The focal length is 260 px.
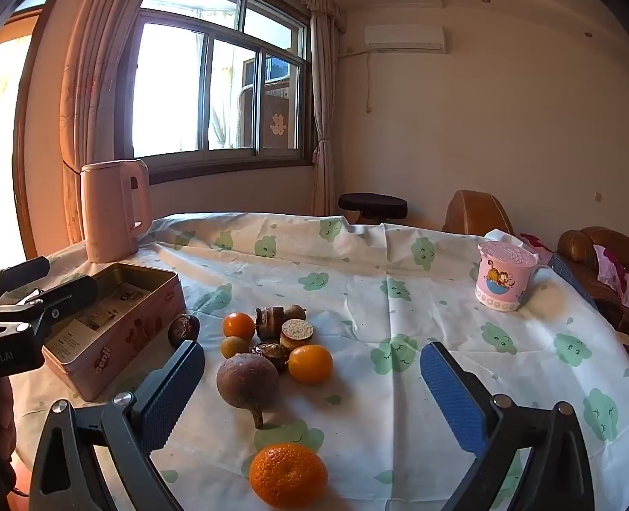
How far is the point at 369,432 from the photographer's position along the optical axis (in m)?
0.164

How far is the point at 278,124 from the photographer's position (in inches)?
82.29

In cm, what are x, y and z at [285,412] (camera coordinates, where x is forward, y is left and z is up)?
(18.4, 2.3, -12.7)

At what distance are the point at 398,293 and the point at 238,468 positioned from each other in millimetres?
306

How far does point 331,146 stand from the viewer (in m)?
2.414

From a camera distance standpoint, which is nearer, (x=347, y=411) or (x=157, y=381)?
(x=157, y=381)

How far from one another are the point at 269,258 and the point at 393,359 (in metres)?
0.287

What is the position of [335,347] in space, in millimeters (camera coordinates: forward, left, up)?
(259, -22, -95)

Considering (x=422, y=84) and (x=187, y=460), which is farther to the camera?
(x=422, y=84)

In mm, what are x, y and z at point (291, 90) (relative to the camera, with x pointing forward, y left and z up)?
(2093, 204, 1545)

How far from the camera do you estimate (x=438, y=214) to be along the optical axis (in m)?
2.285

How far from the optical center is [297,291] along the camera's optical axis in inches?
14.48

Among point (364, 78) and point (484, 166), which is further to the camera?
point (364, 78)

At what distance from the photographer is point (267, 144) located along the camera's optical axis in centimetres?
202.2

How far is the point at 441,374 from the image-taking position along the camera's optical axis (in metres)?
0.085

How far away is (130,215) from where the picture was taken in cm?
46.9

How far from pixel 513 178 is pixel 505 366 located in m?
2.398

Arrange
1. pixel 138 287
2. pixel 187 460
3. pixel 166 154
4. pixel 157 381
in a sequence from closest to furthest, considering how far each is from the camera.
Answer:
pixel 157 381, pixel 187 460, pixel 138 287, pixel 166 154

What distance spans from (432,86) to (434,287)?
241.9cm

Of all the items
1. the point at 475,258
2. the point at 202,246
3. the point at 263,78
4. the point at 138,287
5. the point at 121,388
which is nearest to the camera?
the point at 121,388

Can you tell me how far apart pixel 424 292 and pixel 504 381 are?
0.645 feet

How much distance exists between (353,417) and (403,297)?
0.211m

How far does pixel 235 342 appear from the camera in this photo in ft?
0.766
